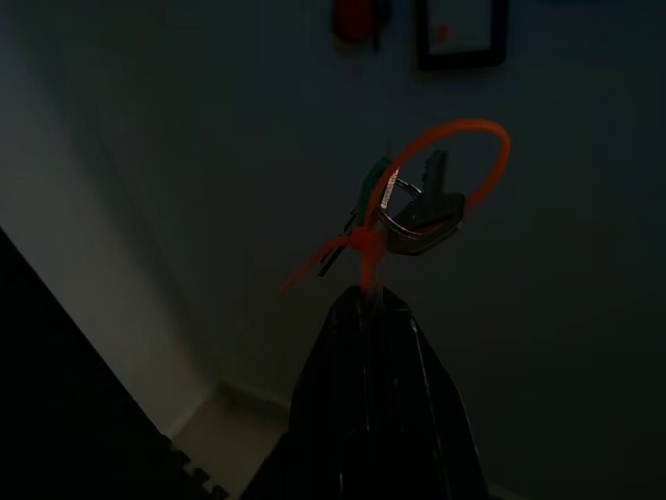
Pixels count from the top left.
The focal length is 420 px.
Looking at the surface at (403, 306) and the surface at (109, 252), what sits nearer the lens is the surface at (403, 306).
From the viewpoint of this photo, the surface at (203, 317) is 86.8 cm away.
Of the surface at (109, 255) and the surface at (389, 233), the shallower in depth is the surface at (389, 233).
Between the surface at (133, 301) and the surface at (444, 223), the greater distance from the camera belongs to the surface at (133, 301).
